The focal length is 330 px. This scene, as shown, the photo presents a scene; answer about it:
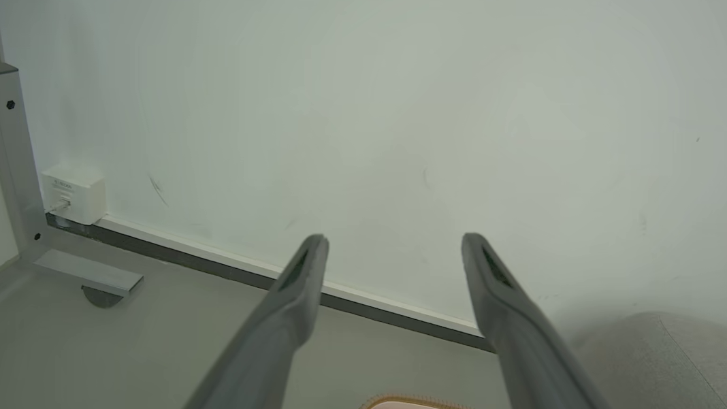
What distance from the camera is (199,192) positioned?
25.54 inches

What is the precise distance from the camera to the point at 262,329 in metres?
0.073

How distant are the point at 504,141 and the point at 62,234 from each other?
0.889 metres

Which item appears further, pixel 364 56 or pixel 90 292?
pixel 90 292

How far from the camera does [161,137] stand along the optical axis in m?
0.604

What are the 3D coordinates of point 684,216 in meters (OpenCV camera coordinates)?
(0.606, 0.022, 0.562)

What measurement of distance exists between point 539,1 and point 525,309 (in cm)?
53.1

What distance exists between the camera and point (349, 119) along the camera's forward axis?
1.815 feet

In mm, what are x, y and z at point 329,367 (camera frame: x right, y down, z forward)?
(-65, 314, 627)

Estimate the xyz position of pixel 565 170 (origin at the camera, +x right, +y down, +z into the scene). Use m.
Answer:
(0.352, -0.060, 0.551)

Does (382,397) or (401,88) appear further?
(401,88)

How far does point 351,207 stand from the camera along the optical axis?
630mm

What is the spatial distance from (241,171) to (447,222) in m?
0.392

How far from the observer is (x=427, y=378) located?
2.175 feet

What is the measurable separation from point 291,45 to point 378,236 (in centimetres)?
36.2

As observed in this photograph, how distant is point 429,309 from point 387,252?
18.5 cm

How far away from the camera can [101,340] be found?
55.2 centimetres

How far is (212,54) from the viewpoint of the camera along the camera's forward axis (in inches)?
20.83

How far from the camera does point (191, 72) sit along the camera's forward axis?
545 mm

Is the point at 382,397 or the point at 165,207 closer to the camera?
the point at 382,397

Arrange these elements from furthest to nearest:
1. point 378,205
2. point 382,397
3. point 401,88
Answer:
point 378,205
point 401,88
point 382,397

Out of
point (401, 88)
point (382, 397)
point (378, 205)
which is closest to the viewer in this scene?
point (382, 397)

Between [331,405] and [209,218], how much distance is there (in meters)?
0.424
